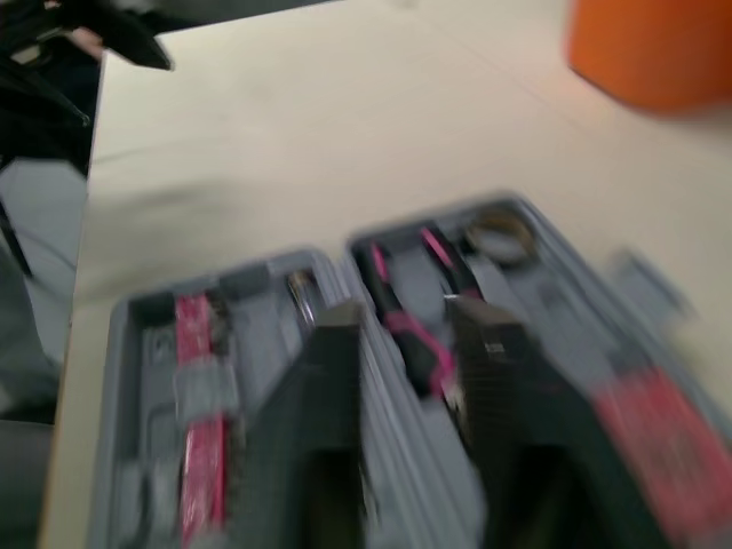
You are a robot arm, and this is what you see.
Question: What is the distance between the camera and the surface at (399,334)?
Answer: It's roughly 21.3 cm from the lens.

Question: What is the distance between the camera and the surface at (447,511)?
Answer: It's roughly 15.7 cm from the lens.

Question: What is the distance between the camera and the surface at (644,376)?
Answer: It's roughly 18.6 cm from the lens.

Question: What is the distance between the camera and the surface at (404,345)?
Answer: It's roughly 20.9 cm from the lens.

